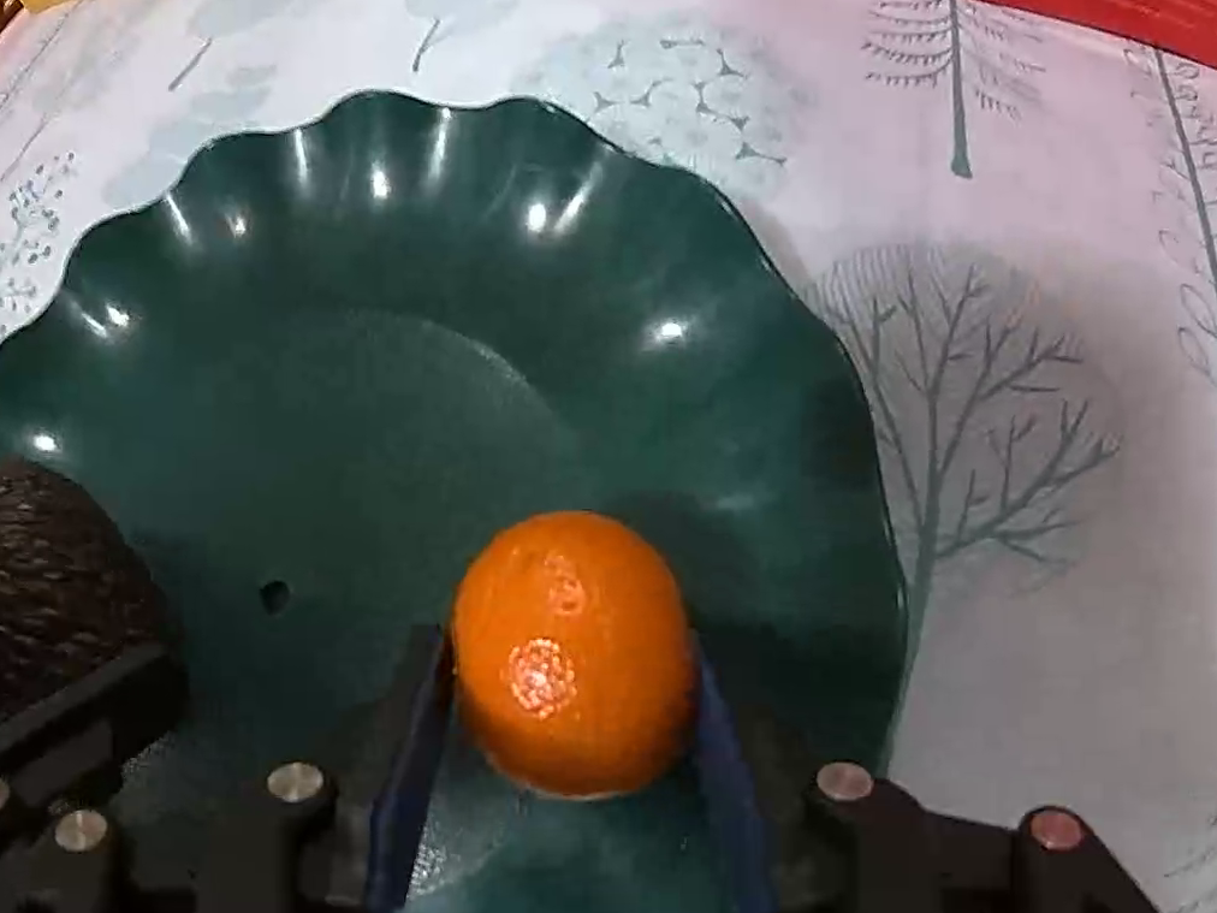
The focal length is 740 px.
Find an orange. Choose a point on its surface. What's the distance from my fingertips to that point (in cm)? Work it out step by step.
Where the fingertips would meet: pixel (572, 652), depth ≈ 12.9 cm
Orange: pixel (573, 629), depth ≈ 10.0 cm
Ahead = object depth - fingertip depth = 10.0 - 12.9 = -2.9 cm
Right of the fingertips ≈ 0.0 cm
Down from the fingertips ≈ -1.2 cm
Total distance = √(ahead² + right² + down²) = √((-2.9)² + 0.0² + (-1.2)²) = 3.1 cm
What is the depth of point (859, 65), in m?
0.180
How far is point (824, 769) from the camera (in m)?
0.079
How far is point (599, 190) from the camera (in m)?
0.152
